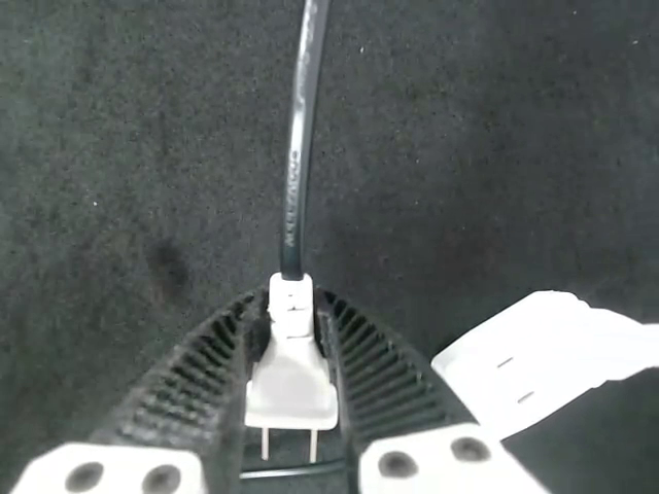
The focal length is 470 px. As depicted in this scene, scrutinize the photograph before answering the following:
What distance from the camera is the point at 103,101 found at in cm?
16.3

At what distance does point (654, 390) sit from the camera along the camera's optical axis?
0.15m

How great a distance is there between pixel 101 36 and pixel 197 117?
0.147 ft

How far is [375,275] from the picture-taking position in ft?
0.52

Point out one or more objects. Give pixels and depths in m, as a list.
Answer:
- white two-prong plug (292,383): 0.126 m
- white socket block (542,355): 0.147 m

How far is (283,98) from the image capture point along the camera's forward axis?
16.2cm

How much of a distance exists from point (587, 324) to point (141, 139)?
0.519ft

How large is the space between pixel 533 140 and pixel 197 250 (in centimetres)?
12.1

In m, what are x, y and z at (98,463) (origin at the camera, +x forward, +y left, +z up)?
(0.076, 0.037, -0.036)

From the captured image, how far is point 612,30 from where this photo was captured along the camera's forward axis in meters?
0.16

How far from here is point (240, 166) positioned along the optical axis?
0.528 ft

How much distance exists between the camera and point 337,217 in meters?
0.16

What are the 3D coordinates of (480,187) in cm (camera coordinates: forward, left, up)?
(15.9, -5.3, 1.8)

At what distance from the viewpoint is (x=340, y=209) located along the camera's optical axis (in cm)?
16.0

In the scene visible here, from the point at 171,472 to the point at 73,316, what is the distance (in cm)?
10.5
